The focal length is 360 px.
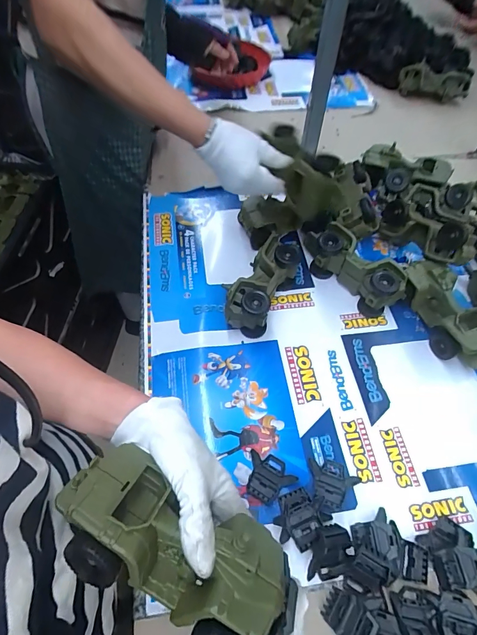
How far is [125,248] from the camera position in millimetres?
968

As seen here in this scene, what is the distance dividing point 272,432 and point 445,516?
23.7 centimetres

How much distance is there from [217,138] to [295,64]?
36.12 inches

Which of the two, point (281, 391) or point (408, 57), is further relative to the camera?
point (408, 57)

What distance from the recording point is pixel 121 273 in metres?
1.056

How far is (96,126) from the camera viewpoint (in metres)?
0.685

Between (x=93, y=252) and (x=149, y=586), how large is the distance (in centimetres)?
88.3

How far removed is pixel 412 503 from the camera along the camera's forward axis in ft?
1.550

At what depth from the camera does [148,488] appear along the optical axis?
316mm

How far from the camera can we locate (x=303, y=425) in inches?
20.53

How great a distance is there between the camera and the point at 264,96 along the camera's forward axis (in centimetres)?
100.4

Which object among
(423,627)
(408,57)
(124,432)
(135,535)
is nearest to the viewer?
(135,535)

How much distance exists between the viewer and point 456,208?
68.8cm

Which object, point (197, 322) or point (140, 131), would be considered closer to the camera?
point (197, 322)

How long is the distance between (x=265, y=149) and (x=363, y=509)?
51.8 cm

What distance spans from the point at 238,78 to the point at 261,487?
3.261ft

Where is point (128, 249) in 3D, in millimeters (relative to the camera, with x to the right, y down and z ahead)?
(-295, -182, 968)

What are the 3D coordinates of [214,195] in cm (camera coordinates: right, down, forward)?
(-5.2, -26.3, 77.8)

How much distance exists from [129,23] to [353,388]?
70.0cm

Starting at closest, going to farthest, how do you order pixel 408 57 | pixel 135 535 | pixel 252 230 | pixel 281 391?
1. pixel 135 535
2. pixel 281 391
3. pixel 252 230
4. pixel 408 57

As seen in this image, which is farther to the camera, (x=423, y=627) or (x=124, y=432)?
(x=423, y=627)

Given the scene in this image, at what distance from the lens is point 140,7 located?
0.603 meters

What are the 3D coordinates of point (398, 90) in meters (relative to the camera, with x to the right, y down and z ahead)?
(0.458, -0.650, 1.036)
